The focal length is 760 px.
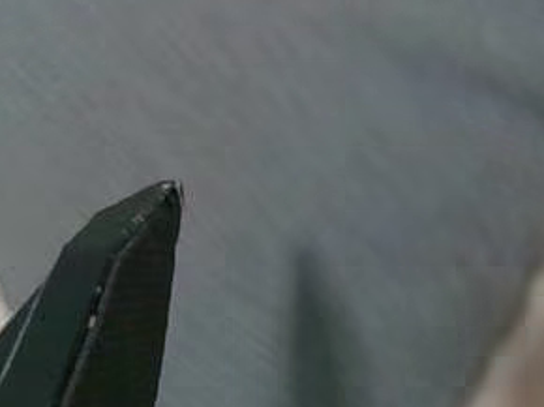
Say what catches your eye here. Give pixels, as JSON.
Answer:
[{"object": "pillow", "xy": [287, 79]}]

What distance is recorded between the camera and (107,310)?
3.34 inches

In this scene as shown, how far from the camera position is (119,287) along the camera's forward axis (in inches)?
3.47

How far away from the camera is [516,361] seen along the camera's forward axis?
198mm

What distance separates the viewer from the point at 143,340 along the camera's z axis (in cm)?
9.4

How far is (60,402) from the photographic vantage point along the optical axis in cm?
7.5
